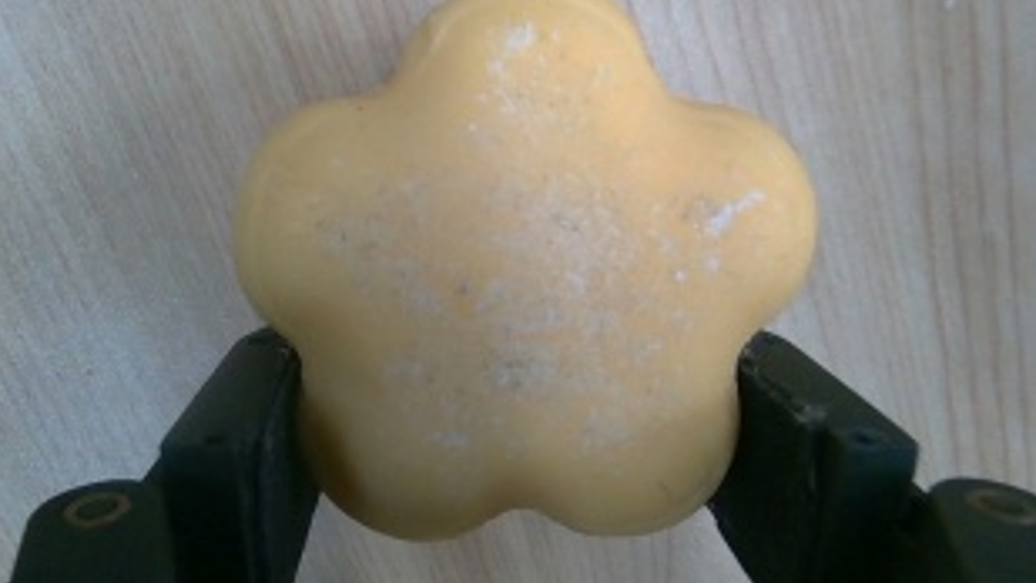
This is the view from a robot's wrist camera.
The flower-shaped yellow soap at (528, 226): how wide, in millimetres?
About 55 millimetres across.
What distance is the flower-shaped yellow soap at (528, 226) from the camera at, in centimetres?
That's 6.7 centimetres.
